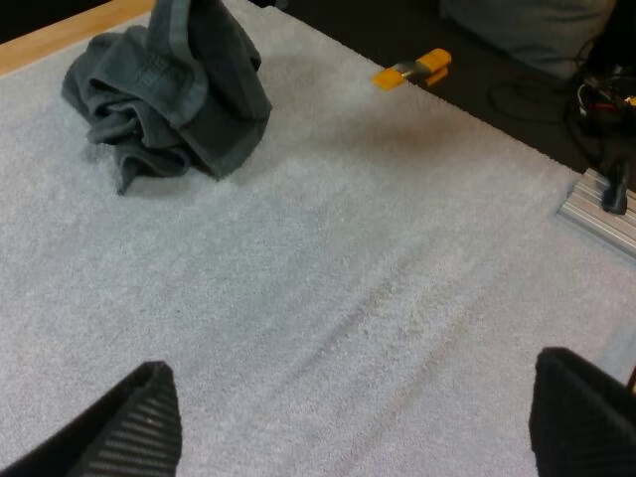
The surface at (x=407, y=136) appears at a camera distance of 63.5 cm.
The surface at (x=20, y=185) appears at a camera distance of 51.1 cm.
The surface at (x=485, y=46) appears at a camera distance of 126.3 cm.
